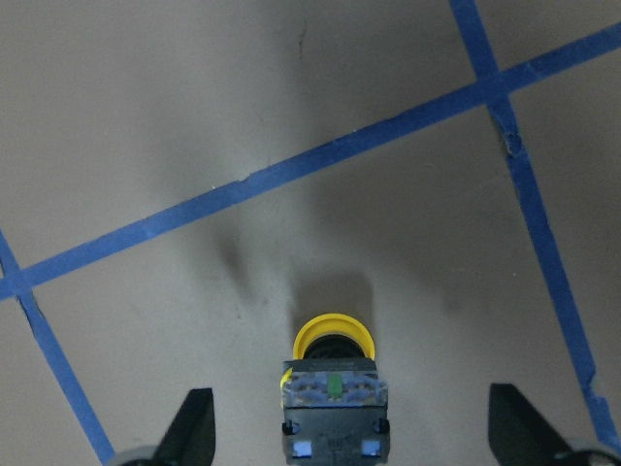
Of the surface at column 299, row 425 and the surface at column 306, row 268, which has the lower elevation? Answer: the surface at column 306, row 268
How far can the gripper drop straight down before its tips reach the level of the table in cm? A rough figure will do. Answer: about 6cm
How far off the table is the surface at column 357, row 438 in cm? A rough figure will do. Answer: about 7cm
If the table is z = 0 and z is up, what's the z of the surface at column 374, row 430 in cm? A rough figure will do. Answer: about 7cm
